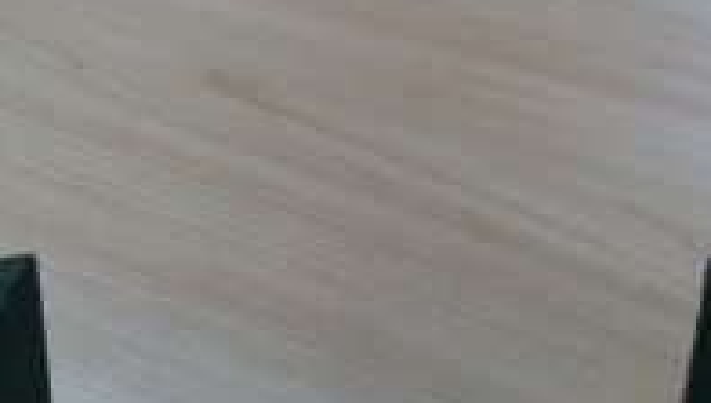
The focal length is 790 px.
If I'm looking through this camera, how far away is the spot at <226, 147> (cm)?
About 20.4 cm from the camera.
If I'm looking through this camera, how far away is the spot at <513, 364> (cm)?
About 18.0 cm from the camera.
If I'm looking through this camera, how far away is the spot at <168, 255> (cm)?
About 18.4 cm from the camera.
